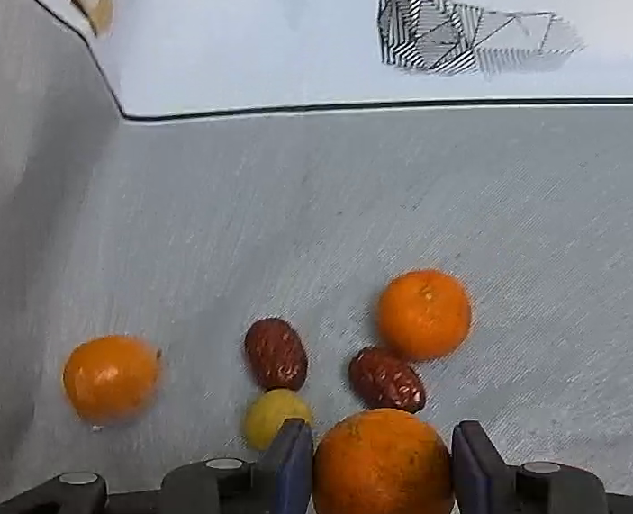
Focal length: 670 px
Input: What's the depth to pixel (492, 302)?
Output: Close to 0.282 metres.
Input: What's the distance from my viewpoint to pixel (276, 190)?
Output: Looks like 0.336 metres.
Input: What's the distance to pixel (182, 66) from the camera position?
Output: Somewhere near 0.396 metres.
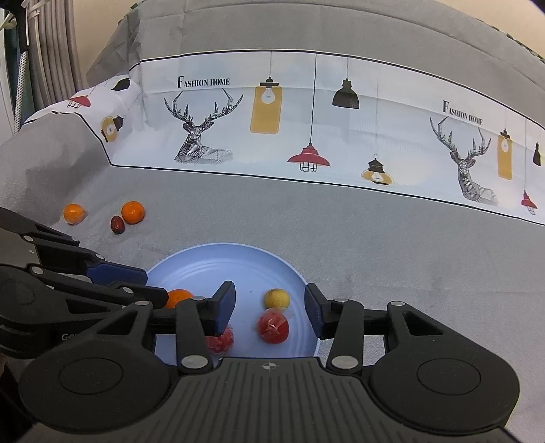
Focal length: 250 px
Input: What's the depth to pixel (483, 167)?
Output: Close to 0.442 metres.
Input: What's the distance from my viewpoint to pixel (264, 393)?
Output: Looks like 0.048 metres.
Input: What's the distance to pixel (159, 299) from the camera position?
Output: Somewhere near 0.178 metres.
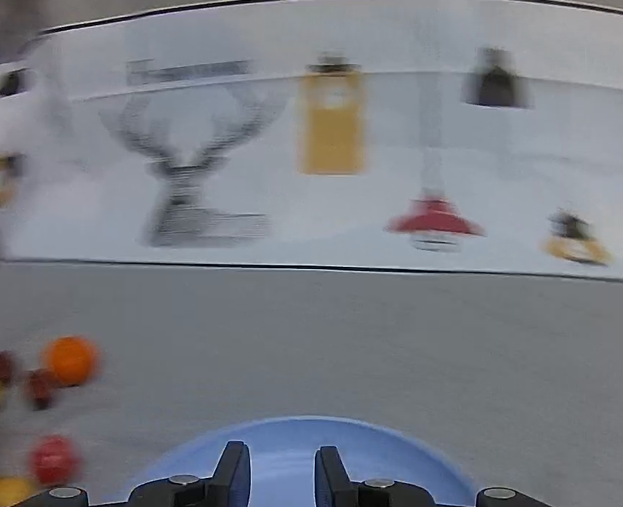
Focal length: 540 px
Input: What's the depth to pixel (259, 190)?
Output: Close to 0.546 metres.
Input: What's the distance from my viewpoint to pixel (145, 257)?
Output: Looks like 0.497 metres.
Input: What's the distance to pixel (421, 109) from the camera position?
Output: Somewhere near 0.532 metres.
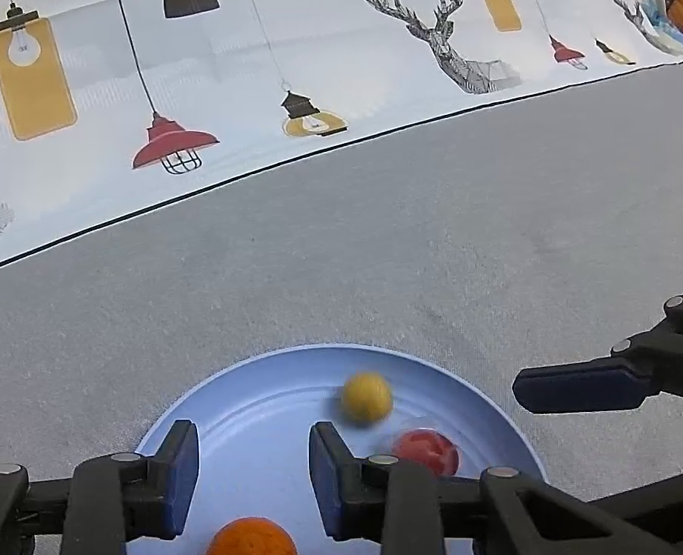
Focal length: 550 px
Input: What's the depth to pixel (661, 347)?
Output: Close to 0.158 metres.
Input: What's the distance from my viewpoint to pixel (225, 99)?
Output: Looks like 0.502 metres.
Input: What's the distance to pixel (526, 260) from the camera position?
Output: Somewhere near 0.399 metres.
